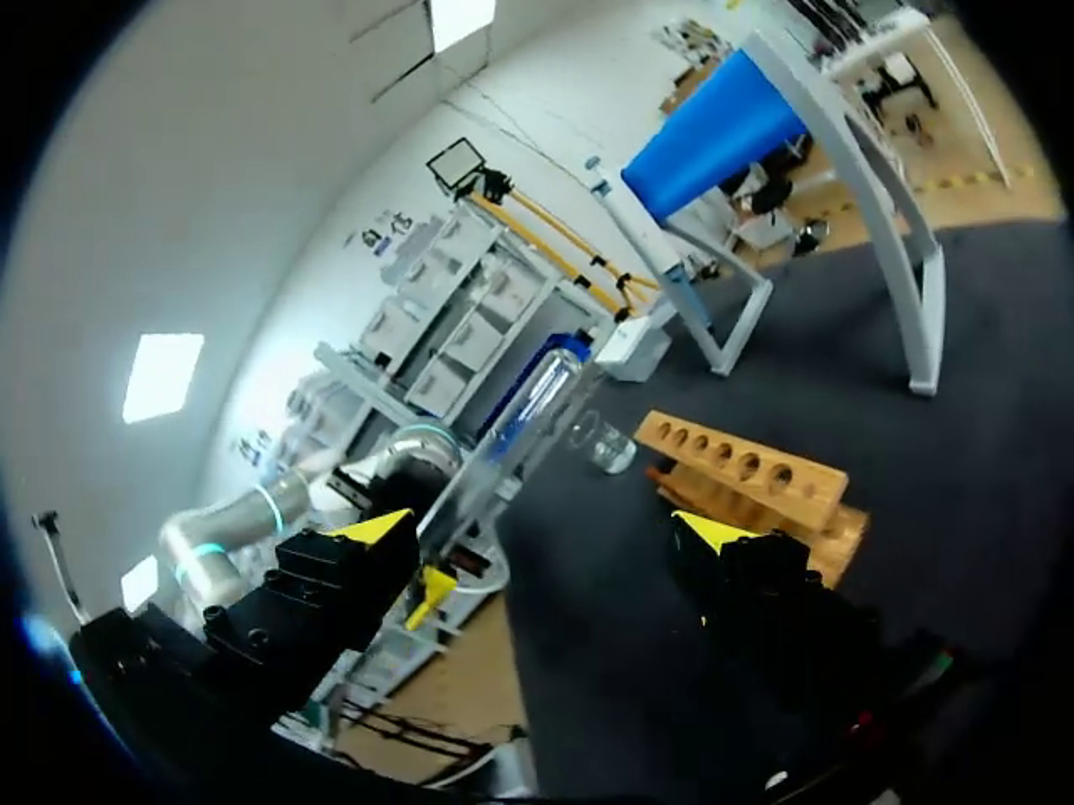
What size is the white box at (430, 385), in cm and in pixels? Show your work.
True span ~ 23.3 cm
Opposite edges: (418, 376), (453, 402)
Apparent span = sqrt((453 - 418)**2 + (402 - 376)**2) = 44 px
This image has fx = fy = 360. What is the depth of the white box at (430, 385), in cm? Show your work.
Depth = focal length * true span / apparent span = 360 * 23.3 / 44 = 190.6 cm
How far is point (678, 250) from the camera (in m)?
2.567
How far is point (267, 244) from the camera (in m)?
1.641
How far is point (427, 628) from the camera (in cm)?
219.0
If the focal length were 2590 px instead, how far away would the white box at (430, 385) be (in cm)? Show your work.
Depth = focal length * true span / apparent span = 2590 * 23.3 / 44 = 1371.5 cm
